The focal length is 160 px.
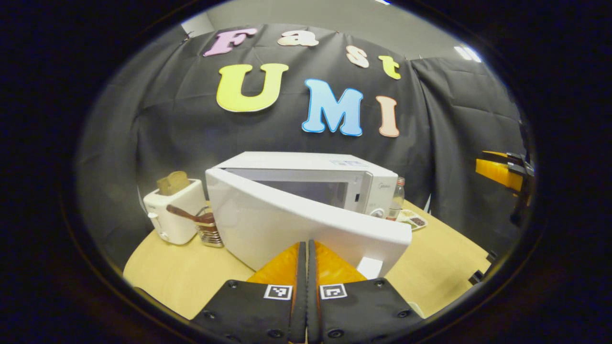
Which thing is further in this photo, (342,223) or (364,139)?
(364,139)

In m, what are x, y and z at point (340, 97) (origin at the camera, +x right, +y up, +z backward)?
(0.182, 0.480, -0.725)

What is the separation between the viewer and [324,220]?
139 mm

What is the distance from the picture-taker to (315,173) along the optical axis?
328mm

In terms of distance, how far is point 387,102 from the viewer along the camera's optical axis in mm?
773

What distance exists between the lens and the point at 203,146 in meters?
0.620

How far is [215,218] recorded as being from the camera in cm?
29.6

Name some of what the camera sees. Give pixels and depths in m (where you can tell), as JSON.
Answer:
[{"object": "white boxy microwave oven", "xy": [334, 179], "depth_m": 0.339}, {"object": "dark-handled utensil", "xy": [208, 229], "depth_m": 0.340}, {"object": "pale wooden table", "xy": [177, 277]}, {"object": "brown bread slice", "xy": [178, 183], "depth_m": 0.379}, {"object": "red label", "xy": [392, 215], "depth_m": 0.431}]

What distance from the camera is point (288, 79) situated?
64.3 centimetres

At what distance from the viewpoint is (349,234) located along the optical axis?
12.6cm

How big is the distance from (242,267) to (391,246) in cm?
36.9

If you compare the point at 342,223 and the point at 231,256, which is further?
the point at 231,256

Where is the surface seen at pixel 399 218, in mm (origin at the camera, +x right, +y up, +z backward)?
(401, -216, -549)

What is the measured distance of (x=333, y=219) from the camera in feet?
0.452

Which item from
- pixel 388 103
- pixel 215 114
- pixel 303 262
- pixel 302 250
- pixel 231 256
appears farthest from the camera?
pixel 388 103

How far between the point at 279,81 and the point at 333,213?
779 mm

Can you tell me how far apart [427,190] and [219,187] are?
1.283 meters

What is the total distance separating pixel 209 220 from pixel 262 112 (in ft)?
1.929
